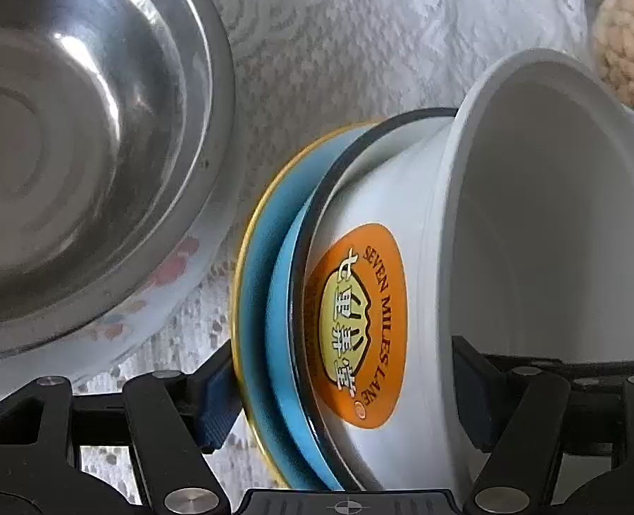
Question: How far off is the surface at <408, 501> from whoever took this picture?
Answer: approx. 6.4 centimetres

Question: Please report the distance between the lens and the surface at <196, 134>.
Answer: approx. 16.0 centimetres

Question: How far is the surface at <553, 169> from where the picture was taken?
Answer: approx. 16.8 centimetres

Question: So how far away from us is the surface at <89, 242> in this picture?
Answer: approx. 17.8 centimetres

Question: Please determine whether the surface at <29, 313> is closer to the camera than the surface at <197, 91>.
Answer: yes

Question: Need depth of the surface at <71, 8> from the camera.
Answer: approx. 17.9 centimetres

